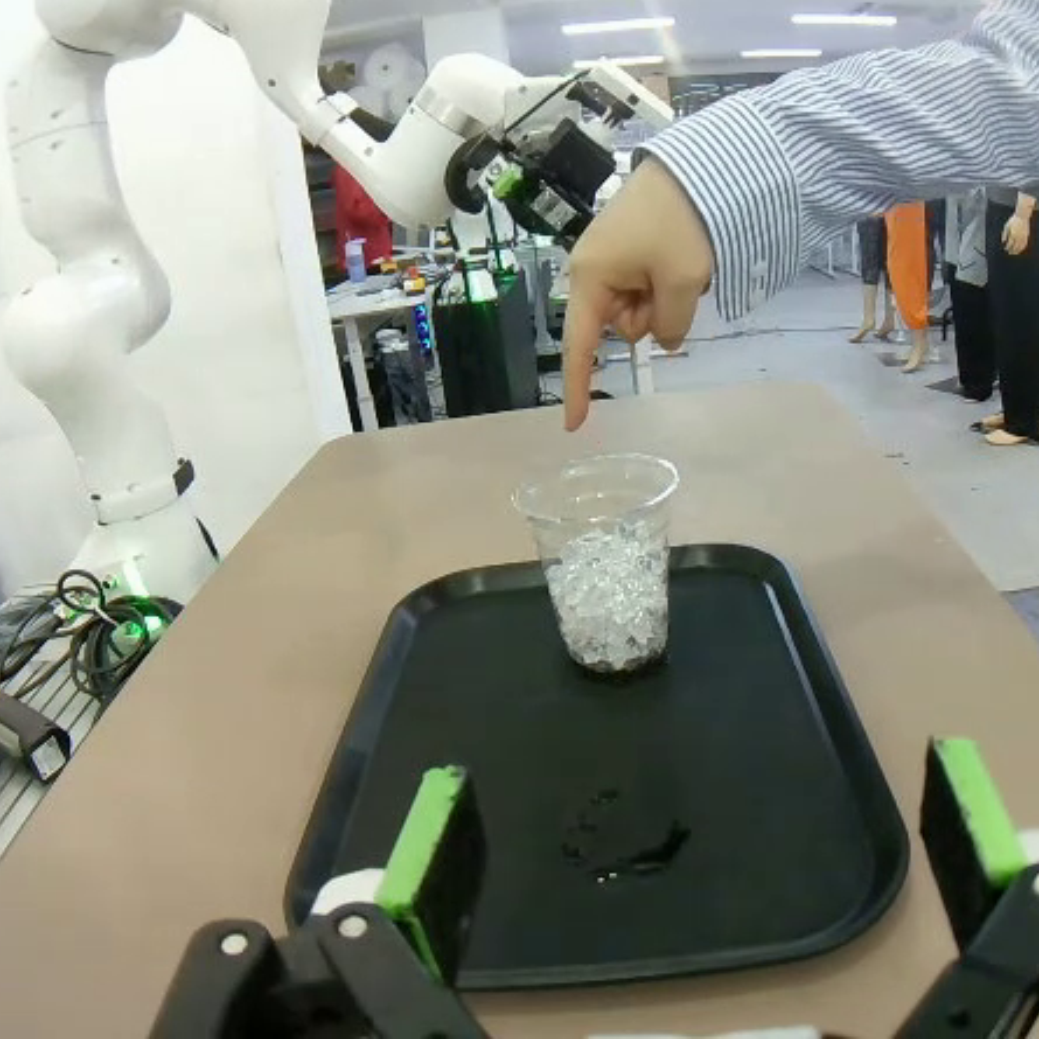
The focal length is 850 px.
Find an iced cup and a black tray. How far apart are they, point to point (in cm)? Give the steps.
Iced cup: pixel (580, 542), depth ≈ 42.1 cm
Black tray: pixel (710, 781), depth ≈ 37.1 cm
Gap across the image ≈ 12.2 cm
Depth gap = 42.1 - 37.1 = 5.0 cm
Straight-line distance = sqrt(gap across the image^2 + depth gap^2) = sqrt(12.2^2 + 5.0^2) = 13.2 cm
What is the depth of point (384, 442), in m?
0.933
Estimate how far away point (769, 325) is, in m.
5.342
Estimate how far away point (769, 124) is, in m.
0.399
